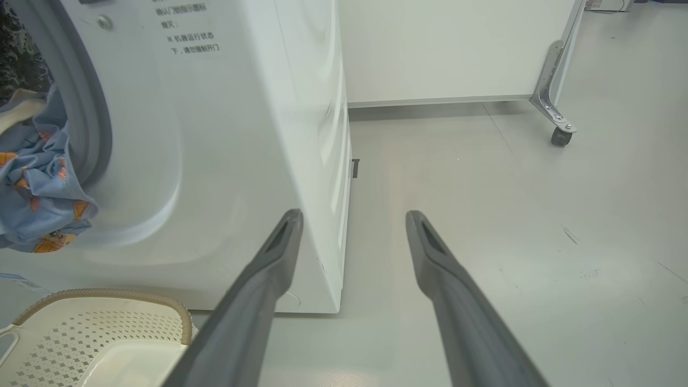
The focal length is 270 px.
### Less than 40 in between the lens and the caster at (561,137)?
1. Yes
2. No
1. Yes

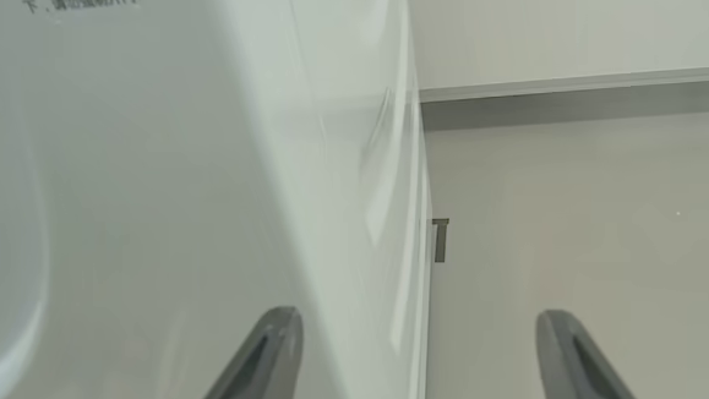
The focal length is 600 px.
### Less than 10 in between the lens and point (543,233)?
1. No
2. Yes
1. No

